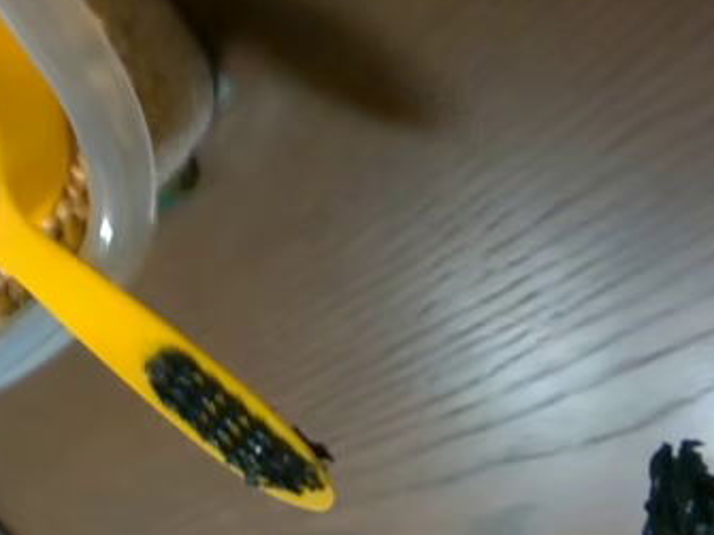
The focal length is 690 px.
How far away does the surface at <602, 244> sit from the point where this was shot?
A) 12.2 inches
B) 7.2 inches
B
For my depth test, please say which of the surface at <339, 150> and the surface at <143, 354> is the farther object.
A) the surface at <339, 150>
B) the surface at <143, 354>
A
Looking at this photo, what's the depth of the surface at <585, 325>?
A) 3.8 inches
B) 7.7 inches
B
